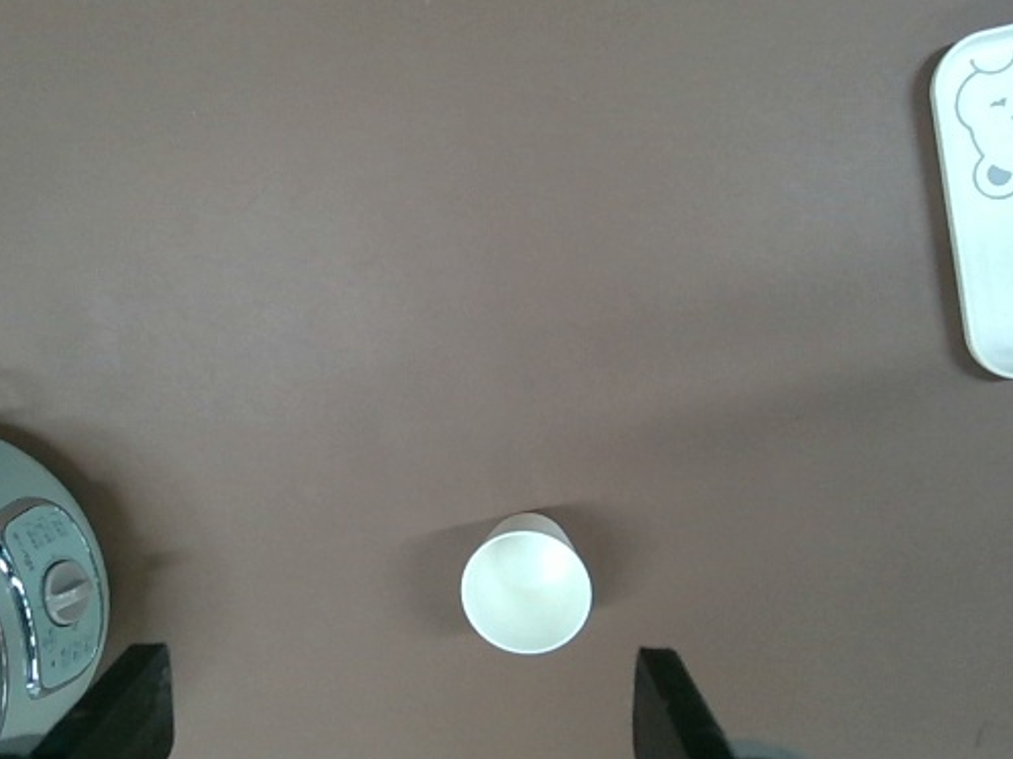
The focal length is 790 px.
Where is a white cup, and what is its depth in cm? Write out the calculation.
Position in the image: (523, 587)
Opposite edges: (484, 544), (574, 634)
Size in the image = √((574 − 484)² + (634 − 544)²) = 127 px
Real size ≈ 7.7 cm
Depth = focal length × real size ÷ size in the image = 790 × 7.7 ÷ 127 = 47.9 cm
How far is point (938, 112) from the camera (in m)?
0.499
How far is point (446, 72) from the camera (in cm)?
52.6
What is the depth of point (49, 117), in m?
0.549
